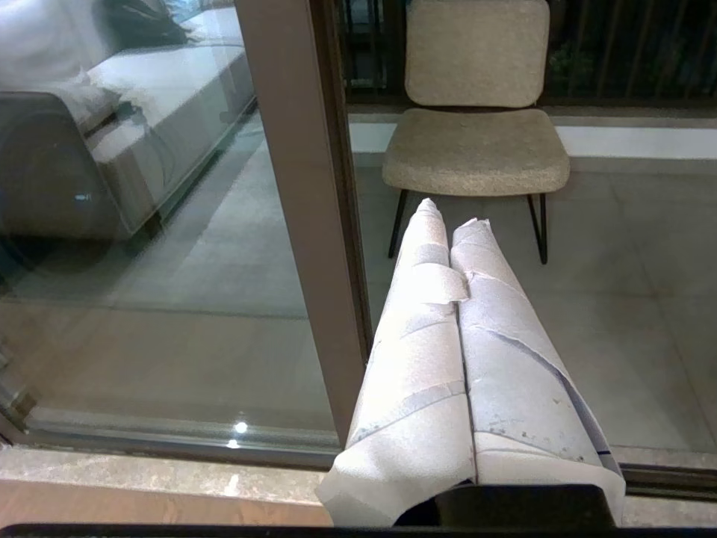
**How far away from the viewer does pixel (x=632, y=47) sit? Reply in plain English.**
The distance from the camera to pixel (x=632, y=47) is 182.4 cm.

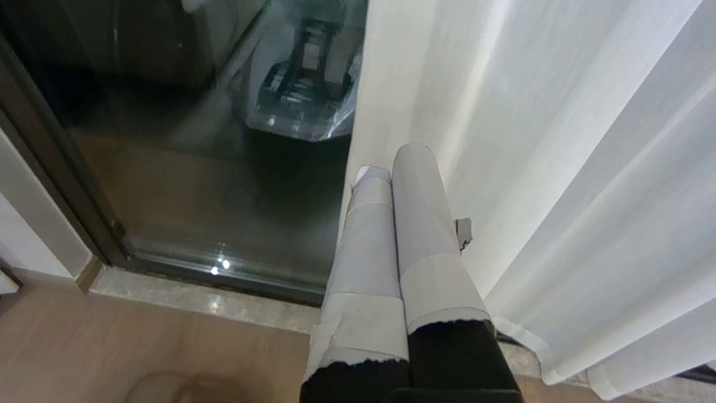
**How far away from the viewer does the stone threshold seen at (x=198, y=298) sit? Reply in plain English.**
The distance from the camera to the stone threshold seen at (x=198, y=298) is 112.5 cm.

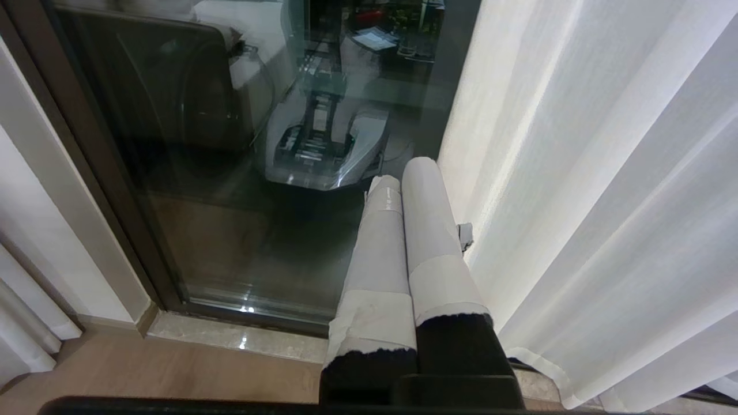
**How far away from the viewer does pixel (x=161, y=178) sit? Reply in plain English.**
The distance from the camera to pixel (x=161, y=178) is 81.8 cm.

